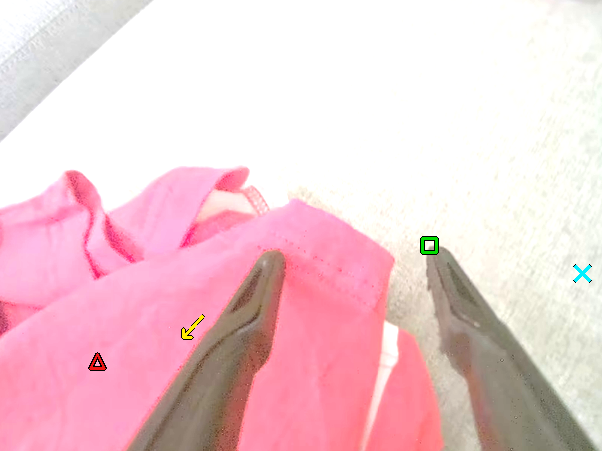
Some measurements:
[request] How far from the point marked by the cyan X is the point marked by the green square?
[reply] 5.9 cm
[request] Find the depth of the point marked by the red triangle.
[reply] 11.3 cm
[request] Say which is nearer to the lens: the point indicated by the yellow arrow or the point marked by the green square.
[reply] the point indicated by the yellow arrow
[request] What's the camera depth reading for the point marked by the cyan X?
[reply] 12.6 cm
